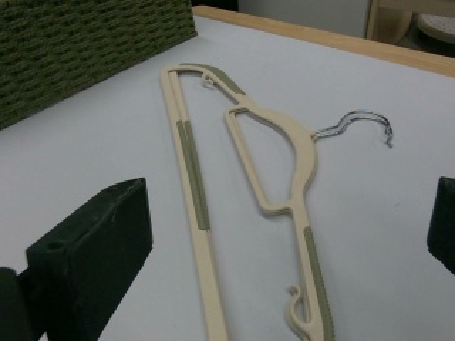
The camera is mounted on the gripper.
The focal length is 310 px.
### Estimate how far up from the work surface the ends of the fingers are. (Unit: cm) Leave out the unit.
11.5

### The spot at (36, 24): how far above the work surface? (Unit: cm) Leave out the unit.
9.0

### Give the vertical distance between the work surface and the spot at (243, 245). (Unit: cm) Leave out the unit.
0.0

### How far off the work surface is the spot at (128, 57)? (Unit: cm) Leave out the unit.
1.5

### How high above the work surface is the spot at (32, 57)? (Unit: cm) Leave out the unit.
6.1

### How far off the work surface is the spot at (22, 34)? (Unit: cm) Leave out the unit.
8.6

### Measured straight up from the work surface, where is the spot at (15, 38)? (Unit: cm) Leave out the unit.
8.4

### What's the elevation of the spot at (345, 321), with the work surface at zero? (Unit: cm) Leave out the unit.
0.0

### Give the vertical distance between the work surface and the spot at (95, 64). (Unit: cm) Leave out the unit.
2.5

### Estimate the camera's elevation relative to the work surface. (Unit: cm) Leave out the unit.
20.0

